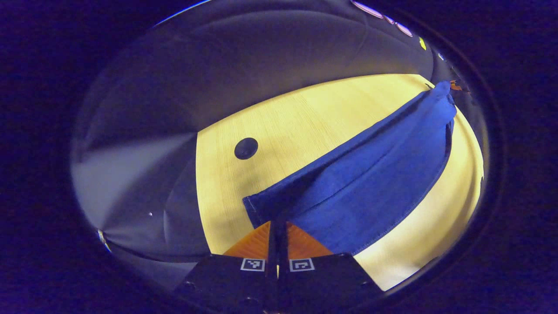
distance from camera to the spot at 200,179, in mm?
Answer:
294 millimeters.
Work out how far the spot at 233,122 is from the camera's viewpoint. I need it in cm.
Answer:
34.6 centimeters.
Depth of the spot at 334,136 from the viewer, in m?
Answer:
0.263 meters.
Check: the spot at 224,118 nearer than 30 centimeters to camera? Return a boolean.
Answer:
False
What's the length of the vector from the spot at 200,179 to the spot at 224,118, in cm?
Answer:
19.9 centimeters.
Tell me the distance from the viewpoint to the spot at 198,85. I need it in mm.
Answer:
211 millimeters.
